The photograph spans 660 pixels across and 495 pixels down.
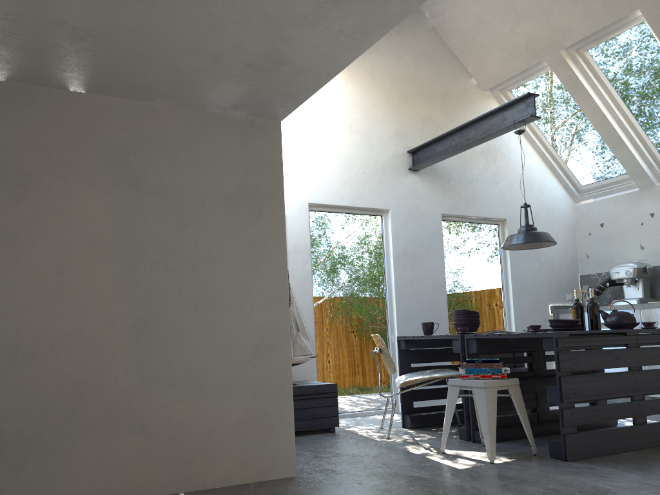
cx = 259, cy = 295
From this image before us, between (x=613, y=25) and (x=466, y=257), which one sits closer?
(x=613, y=25)

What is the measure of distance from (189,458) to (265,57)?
6.83 ft

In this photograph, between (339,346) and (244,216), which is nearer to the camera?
(244,216)

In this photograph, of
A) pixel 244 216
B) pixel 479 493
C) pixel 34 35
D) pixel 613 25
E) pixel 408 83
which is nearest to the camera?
pixel 34 35

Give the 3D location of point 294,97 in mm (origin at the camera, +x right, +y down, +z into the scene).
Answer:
(201, -1092, 3100)

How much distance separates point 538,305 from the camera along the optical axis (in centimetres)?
673

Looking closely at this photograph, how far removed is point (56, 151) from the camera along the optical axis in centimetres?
289

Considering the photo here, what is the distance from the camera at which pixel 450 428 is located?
15.7 ft

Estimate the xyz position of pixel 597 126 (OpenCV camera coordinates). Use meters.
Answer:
(3.68, -1.84, 6.12)

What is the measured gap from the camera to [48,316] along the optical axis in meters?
2.81

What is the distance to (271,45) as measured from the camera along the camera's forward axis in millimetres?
2547

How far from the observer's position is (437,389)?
5.07 meters

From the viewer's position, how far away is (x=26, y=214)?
111 inches

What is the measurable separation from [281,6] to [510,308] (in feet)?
17.5

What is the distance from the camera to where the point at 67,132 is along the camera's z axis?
293 cm

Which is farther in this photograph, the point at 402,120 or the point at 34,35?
the point at 402,120

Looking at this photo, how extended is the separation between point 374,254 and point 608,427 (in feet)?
8.49

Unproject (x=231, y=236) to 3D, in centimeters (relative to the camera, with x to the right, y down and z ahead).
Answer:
(-17, -34, 325)

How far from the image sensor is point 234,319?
10.5ft

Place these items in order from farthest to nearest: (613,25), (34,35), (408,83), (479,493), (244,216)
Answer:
(408,83), (613,25), (244,216), (479,493), (34,35)

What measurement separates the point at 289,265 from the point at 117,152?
2.65m

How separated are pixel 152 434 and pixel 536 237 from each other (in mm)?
3471

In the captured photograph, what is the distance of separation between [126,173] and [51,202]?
16.7 inches
